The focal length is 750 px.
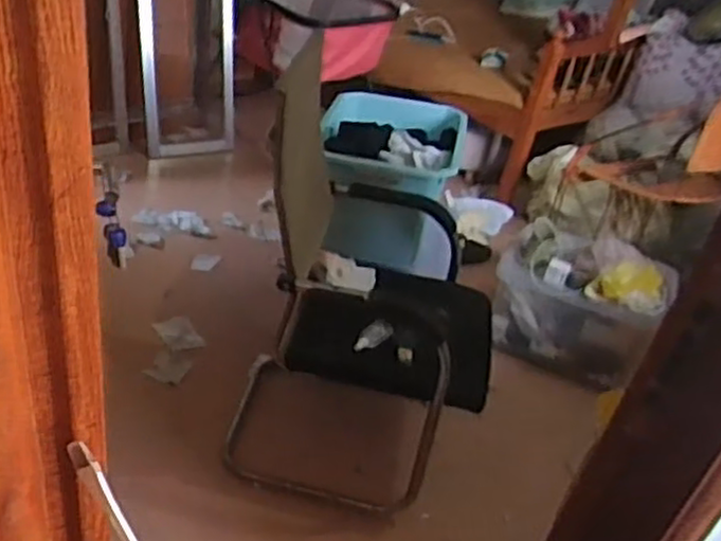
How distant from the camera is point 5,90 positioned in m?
0.215

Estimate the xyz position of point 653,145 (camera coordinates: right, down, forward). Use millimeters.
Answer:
(885, -371, 2683)

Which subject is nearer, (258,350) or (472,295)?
(472,295)

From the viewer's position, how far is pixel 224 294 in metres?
2.336

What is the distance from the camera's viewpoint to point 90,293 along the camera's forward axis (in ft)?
0.852

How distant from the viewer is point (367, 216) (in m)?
1.988

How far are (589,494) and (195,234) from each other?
1.986 meters

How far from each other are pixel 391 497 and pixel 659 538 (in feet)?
2.946

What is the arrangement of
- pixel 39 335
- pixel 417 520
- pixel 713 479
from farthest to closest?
1. pixel 417 520
2. pixel 713 479
3. pixel 39 335

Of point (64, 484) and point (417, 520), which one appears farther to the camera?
point (417, 520)

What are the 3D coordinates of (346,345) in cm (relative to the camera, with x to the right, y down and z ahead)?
(-3.8, 17.2, 169.7)

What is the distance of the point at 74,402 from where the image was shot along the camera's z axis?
27.9 cm

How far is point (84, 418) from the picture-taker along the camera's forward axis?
28.6 cm

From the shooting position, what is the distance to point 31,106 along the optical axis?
0.724 ft

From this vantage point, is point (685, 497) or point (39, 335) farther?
point (685, 497)

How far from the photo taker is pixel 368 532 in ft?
5.742

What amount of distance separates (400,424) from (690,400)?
1.056m

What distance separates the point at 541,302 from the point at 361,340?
2.485 ft

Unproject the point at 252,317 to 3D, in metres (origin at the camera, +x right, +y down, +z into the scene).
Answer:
(-0.340, 0.146, 2.302)

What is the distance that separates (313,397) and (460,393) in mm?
436

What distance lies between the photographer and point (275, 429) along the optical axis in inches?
77.39

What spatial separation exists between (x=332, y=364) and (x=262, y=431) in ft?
1.305

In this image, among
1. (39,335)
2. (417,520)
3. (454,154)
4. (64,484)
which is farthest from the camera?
(454,154)
